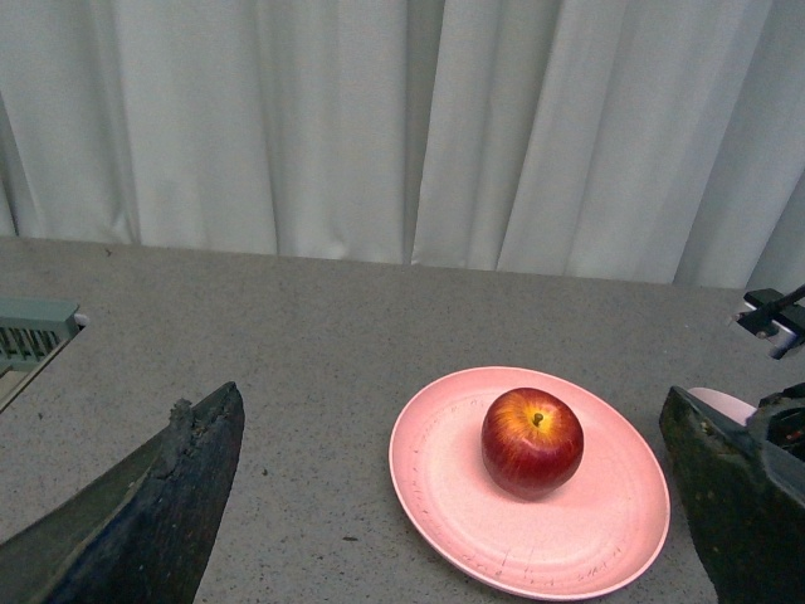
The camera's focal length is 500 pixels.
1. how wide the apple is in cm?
7.7 cm.
